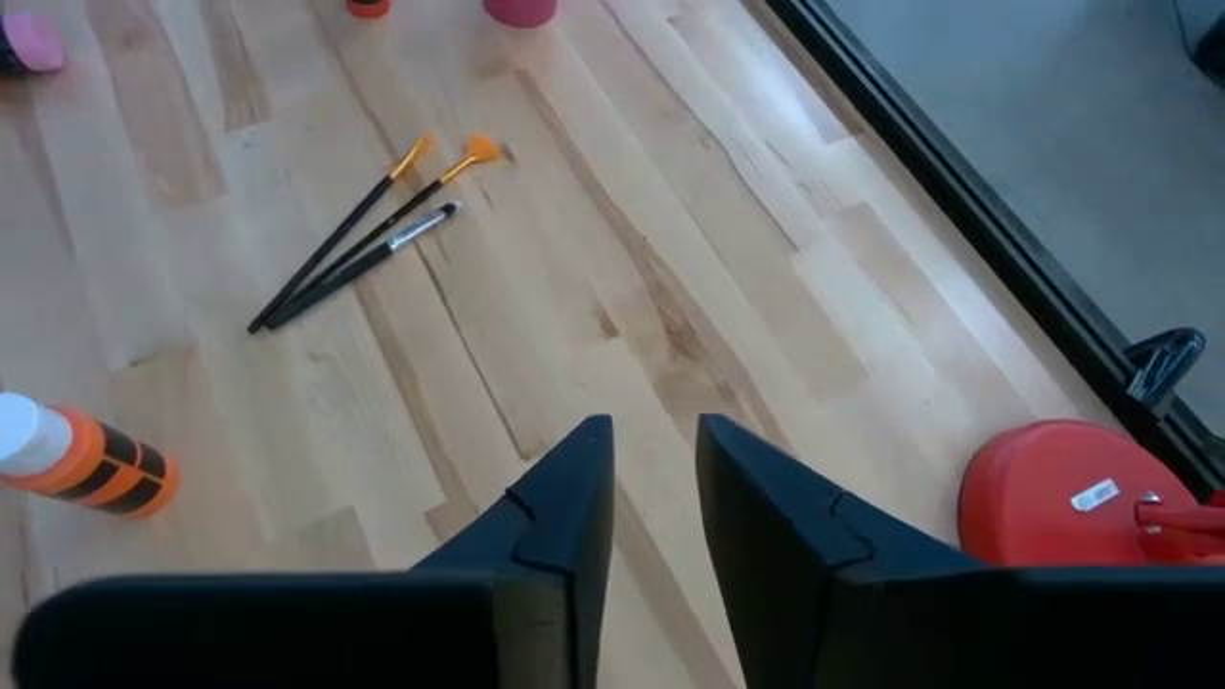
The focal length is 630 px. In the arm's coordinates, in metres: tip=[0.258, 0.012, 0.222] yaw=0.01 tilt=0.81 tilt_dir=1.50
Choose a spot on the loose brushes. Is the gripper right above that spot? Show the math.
Loose brushes: pixel (358, 265)
Spot straight below the gripper: (593, 572)
Error right in the image: about -0.143 m
Error up in the image: about 0.170 m
Image right, in the arm's axes = (cos(yaw), sin(yaw)) = (cos(0.01), sin(0.01)) = (1.000, 0.010)
Image up, in the arm's axes = (-sin(yaw), cos(yaw)) = (-0.010, 1.000)
Move = error right * image right + error up * image up = -0.143 * (1.000, 0.010) + 0.170 * (-0.010, 1.000) = (-0.145, 0.169) m
Target = tip + move = (0.258, 0.012) + (-0.145, 0.169) = (0.113, 0.181) m
Length of the move = sqrt((-0.145)^2 + 0.169^2) = 0.223 m
Lined up (within 0.02 m)? 0.223 >= 0.02, so no
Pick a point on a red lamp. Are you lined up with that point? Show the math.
Red lamp: pixel (1072, 502)
Spot straight below the gripper: (593, 572)
Error right in the image: about 0.270 m
Error up in the image: about 0.037 m
Image right, in the arm's axes = (cos(yaw), sin(yaw)) = (cos(0.01), sin(0.01)) = (1.000, 0.010)
Image up, in the arm's axes = (-sin(yaw), cos(yaw)) = (-0.010, 1.000)
Move = error right * image right + error up * image up = 0.270 * (1.000, 0.010) + 0.037 * (-0.010, 1.000) = (0.270, 0.040) m
Target = tip + move = (0.258, 0.012) + (0.270, 0.040) = (0.528, 0.052) m
Length of the move = sqrt(0.270^2 + 0.040^2) = 0.273 m
Lined up (within 0.02 m)? 0.273 >= 0.02, so no
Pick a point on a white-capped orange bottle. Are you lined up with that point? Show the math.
White-capped orange bottle: pixel (77, 460)
Spot straight below the gripper: (593, 572)
Error right in the image: about -0.210 m
Error up in the image: about 0.031 m
Image right, in the arm's axes = (cos(yaw), sin(yaw)) = (cos(0.01), sin(0.01)) = (1.000, 0.010)
Image up, in the arm's axes = (-sin(yaw), cos(yaw)) = (-0.010, 1.000)
Move = error right * image right + error up * image up = -0.210 * (1.000, 0.010) + 0.031 * (-0.010, 1.000) = (-0.210, 0.029) m
Target = tip + move = (0.258, 0.012) + (-0.210, 0.029) = (0.048, 0.041) m
Length of the move = sqrt((-0.210)^2 + 0.029^2) = 0.212 m
Lined up (within 0.02 m)? 0.212 >= 0.02, so no
